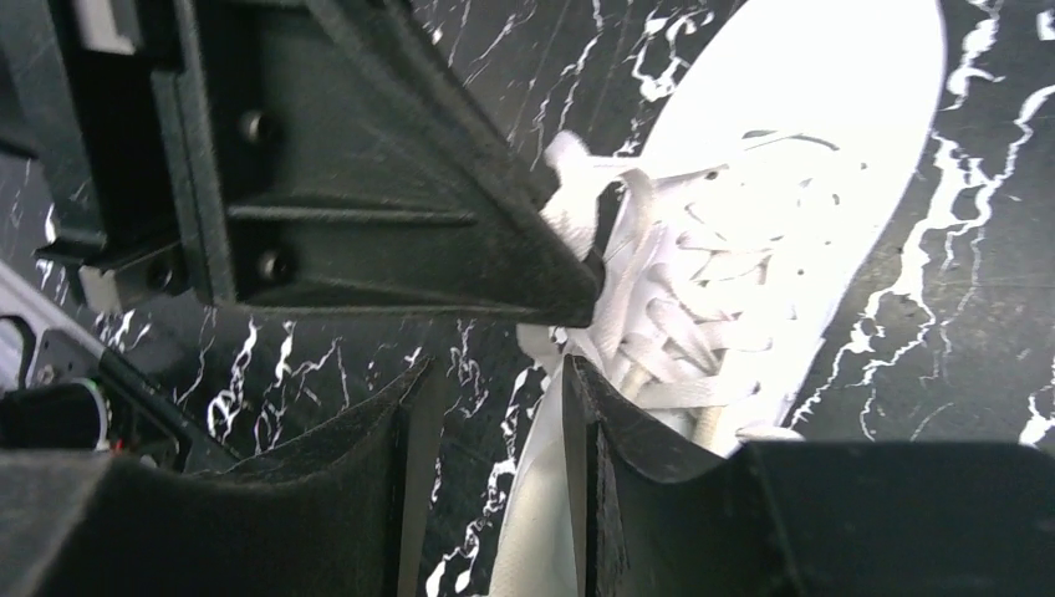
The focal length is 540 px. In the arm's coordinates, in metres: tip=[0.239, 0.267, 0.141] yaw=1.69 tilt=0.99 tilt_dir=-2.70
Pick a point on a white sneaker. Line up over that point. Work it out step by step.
White sneaker: at (766, 177)
Where the gripper would land: (622, 349)
Offset right in the picture ≈ 0.068 m
Offset up in the picture ≈ 0.057 m
Picture right, in the arm's axes = (cos(yaw), sin(yaw)) = (cos(1.69), sin(1.69)) = (-0.119, 0.993)
Picture up, in the arm's axes = (-sin(yaw), cos(yaw)) = (-0.993, -0.119)
Move = offset right × picture right + offset up × picture up = 0.068 × (-0.119, 0.993) + 0.057 × (-0.993, -0.119) = (-0.065, 0.061) m
New position = tip + move = (0.239, 0.267) + (-0.065, 0.061) = (0.174, 0.328) m
Length of the move = √((-0.065)² + 0.061²) = 0.089 m
Lined up before the move (within 0.02 m)? 0.089 ≥ 0.02, so no
